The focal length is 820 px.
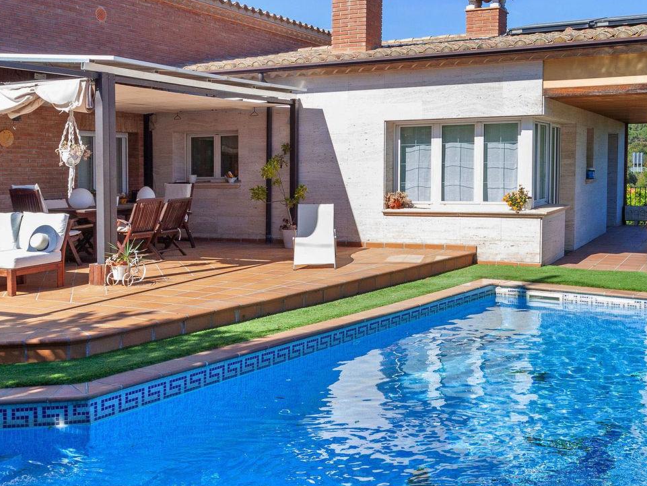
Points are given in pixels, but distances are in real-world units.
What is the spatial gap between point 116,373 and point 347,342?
129 inches

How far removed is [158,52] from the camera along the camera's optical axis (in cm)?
2044

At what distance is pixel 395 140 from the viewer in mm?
17355

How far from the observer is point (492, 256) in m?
16.0

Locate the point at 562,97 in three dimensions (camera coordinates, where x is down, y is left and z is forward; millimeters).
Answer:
(-2818, -4644, 15689)

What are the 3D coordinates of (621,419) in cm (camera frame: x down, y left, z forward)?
(156, -265, 703)

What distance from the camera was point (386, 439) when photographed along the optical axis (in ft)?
22.2

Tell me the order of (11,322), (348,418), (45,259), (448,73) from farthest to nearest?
(448,73)
(45,259)
(11,322)
(348,418)

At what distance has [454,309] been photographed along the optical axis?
12488 mm

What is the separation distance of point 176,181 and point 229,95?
4.59m

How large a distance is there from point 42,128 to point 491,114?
8.86 metres

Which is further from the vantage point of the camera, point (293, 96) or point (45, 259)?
point (293, 96)

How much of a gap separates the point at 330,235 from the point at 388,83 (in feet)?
13.8

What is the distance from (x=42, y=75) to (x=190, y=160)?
514 cm

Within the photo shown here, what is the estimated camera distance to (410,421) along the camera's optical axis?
719cm

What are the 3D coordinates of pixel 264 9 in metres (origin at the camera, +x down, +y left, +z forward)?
(-6.59, 1.60, 23.89)

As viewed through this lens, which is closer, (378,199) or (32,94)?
(32,94)

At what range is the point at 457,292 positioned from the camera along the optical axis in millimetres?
12778

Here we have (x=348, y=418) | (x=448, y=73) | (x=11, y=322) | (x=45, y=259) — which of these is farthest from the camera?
(x=448, y=73)

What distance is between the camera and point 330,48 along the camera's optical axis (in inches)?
748

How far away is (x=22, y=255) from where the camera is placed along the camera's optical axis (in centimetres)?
1166

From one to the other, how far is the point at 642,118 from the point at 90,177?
47.6 feet
